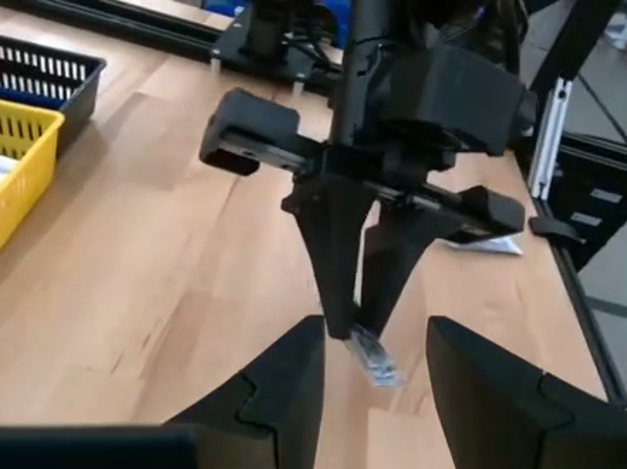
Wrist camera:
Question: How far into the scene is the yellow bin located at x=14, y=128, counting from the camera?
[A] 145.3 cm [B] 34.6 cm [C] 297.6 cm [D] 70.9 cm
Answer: [B]

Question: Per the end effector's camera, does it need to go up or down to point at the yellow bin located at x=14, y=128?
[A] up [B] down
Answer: [A]

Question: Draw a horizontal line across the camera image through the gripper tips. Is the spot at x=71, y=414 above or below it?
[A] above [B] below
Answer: [B]

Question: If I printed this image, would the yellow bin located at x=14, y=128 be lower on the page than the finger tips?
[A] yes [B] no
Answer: [B]

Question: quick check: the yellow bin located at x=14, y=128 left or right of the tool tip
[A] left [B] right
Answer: [A]

